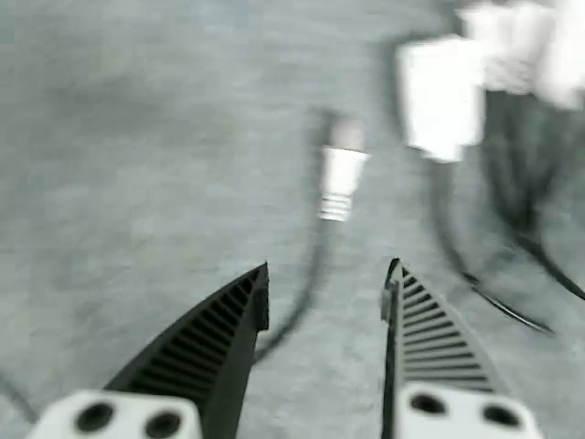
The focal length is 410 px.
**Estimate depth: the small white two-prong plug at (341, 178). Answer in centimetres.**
roughly 22.2 centimetres

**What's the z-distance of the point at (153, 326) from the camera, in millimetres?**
roughly 248 millimetres

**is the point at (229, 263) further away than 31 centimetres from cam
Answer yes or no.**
no

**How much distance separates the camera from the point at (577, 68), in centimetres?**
roughly 18.4 centimetres

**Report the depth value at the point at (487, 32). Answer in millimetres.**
roughly 193 millimetres

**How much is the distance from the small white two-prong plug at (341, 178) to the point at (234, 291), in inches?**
roughly 4.6 inches

